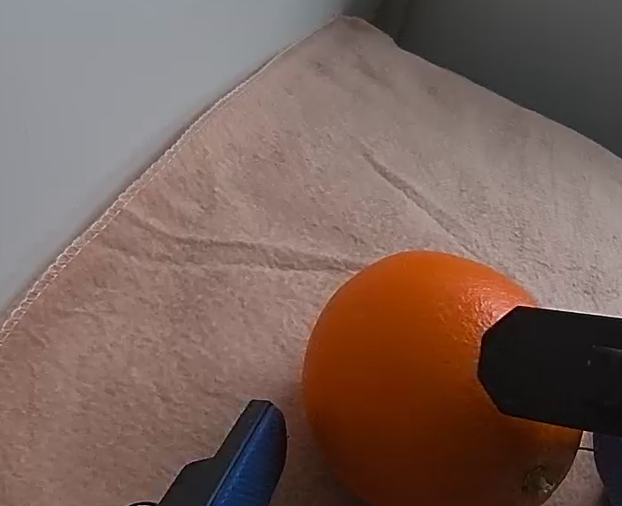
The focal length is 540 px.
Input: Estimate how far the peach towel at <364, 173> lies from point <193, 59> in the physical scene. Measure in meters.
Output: approximately 0.086 m
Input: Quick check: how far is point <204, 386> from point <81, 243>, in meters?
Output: approximately 0.056 m
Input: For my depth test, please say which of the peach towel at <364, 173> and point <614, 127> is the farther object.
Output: point <614, 127>
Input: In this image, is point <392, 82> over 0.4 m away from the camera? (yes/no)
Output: no
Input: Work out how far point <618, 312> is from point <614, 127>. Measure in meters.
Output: approximately 0.290 m
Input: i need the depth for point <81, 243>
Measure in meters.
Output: approximately 0.152 m
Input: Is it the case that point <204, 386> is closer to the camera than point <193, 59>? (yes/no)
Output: yes
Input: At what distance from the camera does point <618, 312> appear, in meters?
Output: approximately 0.204 m
